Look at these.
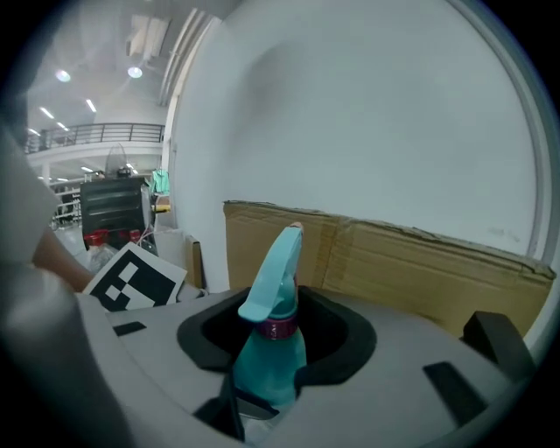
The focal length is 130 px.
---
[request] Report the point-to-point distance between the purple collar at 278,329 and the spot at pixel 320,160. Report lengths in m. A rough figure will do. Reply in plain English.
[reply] Straight-line distance, the purple collar at 278,329 to the spot at pixel 320,160: 0.20 m.
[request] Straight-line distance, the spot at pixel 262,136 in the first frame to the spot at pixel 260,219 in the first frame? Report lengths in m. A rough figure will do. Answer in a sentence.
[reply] Measured in 3D, the distance from the spot at pixel 262,136 in the first frame to the spot at pixel 260,219 in the first frame is 0.18 m.
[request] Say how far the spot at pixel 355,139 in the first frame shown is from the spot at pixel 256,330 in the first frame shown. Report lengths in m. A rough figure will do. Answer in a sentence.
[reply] From the spot at pixel 355,139 in the first frame shown to the spot at pixel 256,330 in the first frame shown it is 0.23 m.
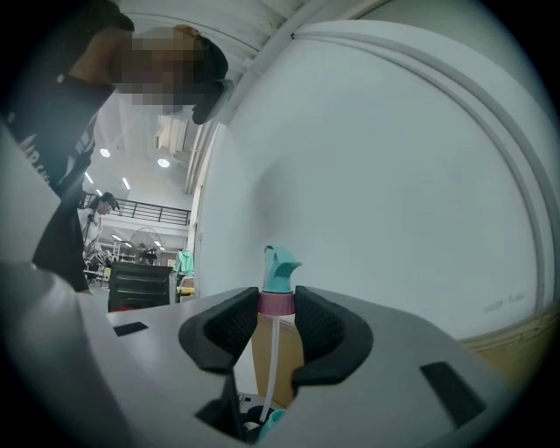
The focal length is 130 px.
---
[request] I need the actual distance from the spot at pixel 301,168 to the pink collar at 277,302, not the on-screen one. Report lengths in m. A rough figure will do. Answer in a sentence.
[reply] The Euclidean distance from the spot at pixel 301,168 to the pink collar at 277,302 measures 0.28 m.
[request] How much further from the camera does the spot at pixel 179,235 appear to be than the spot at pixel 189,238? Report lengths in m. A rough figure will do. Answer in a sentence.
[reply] The front-to-back separation from the spot at pixel 189,238 back to the spot at pixel 179,235 is 0.77 m.
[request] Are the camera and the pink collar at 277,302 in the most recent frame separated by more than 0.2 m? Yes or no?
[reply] No
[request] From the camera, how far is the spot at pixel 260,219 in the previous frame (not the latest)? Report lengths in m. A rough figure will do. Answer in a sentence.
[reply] The range from the camera to the spot at pixel 260,219 in the previous frame (not the latest) is 0.25 m.
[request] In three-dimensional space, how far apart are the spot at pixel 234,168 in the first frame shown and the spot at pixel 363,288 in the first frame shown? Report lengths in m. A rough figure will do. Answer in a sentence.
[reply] The distance separating the spot at pixel 234,168 in the first frame shown and the spot at pixel 363,288 in the first frame shown is roughly 0.37 m.
